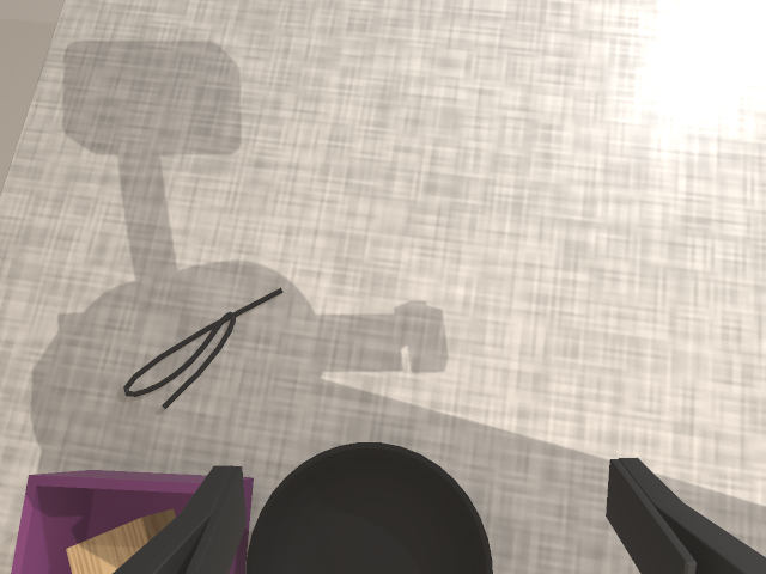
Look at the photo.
<question>How far does the bowl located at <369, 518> lie from the point of view of this shot? A rough figure will do.</question>
<answer>about 33 centimetres</answer>
<question>how should the end effector move to reach the block, relative to itself
A rough figure will do.</question>
<answer>14 centimetres to the left, 11 centimetres down, 13 centimetres forward</answer>
<question>If the end effector should aim straight at the bowl, what in-plane move is needed? A rough figure will do.</question>
<answer>2 centimetres to the left, 11 centimetres down</answer>
<question>Would the gripper still be short of point <746, 164> after advancing 16 centimetres in the direction it points?</question>
<answer>yes</answer>
<question>Compute the distance between the fingertips and point <524, 66>. A rough figure will do.</question>
<answer>about 33 centimetres</answer>
